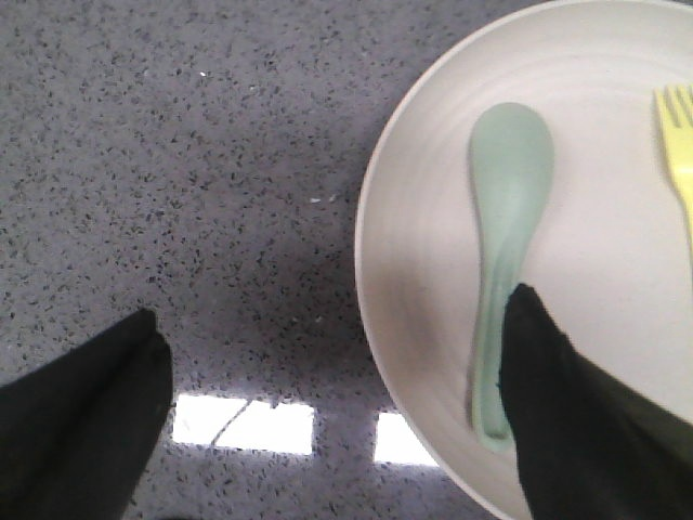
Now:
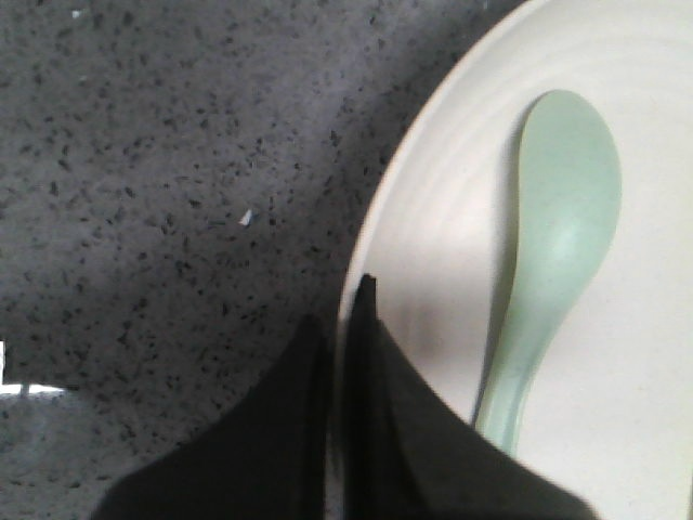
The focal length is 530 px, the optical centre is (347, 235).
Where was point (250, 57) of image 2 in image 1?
[341, 106]
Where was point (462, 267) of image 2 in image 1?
[472, 234]
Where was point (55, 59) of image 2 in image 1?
[240, 109]
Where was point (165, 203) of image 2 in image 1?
[287, 185]
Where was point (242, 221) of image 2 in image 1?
[329, 198]
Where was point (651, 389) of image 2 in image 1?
[632, 340]
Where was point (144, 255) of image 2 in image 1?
[274, 213]
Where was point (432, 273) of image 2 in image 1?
[449, 236]
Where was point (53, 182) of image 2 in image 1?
[233, 172]
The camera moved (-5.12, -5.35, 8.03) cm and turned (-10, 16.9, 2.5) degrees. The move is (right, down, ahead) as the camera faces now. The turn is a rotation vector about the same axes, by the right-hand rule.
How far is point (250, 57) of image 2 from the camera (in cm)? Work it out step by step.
Same point in image 1: (341, 106)
Lens distortion: small
With the camera's turn undone = (341, 106) rotated by (10, -16.9, -2.5) degrees = (165, -4)
Disparity in x = 165 - 250 = -85 px
Pixels from centre = 165 - 347 = -182 px
Depth = (focal length * move right - pixels from centre * move ahead) / disparity = (530 * (-5.12) - (-182) * 8.03) / (-85) = (-2713.6 - (-1461.46)) / (-85) = -1252.14 / (-85) = 14.7 cm
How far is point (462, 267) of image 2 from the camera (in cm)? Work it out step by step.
Same point in image 1: (472, 234)
Lens distortion: small
With the camera's turn undone = (472, 234) rotated by (10, -16.9, -2.5) degrees = (312, 139)
Disparity in x = 312 - 462 = -150 px
Pixels from centre = 312 - 347 = -35 px
Depth = (focal length * move right - pixels from centre * move ahead) / disparity = (530 * (-5.12) - (-35) * 8.03) / (-150) = (-2713.6 - (-281.05)) / (-150) = -2432.55 / (-150) = 16.2 cm
